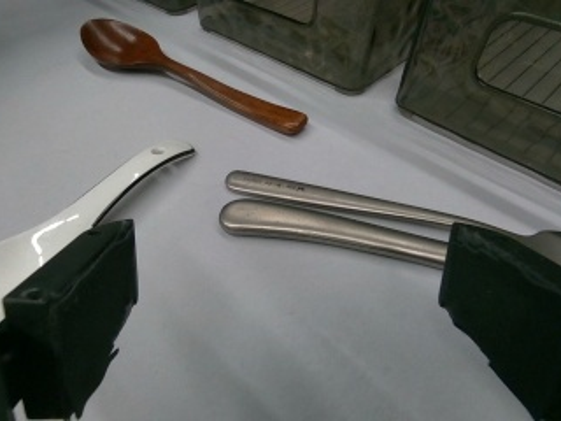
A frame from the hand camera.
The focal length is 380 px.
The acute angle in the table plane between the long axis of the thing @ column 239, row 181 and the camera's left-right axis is 15 degrees.
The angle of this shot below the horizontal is 50 degrees.
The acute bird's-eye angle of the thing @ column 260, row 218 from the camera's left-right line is 11 degrees.
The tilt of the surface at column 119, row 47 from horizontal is 19 degrees.
